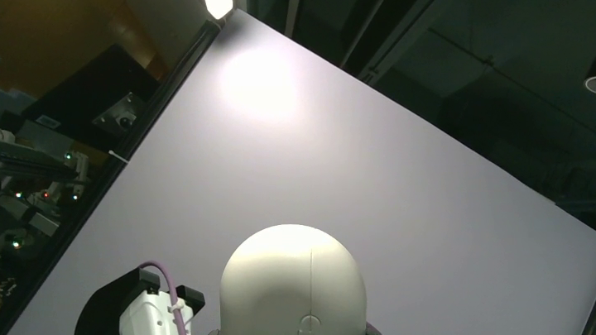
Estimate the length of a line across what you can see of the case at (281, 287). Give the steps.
Real size ≈ 3.7 cm
Edge pixels: (220, 287), (364, 287)
Size in the image = 364 − 220 = 144 px
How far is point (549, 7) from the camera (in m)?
2.153
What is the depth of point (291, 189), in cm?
73.5
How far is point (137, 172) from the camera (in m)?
0.717
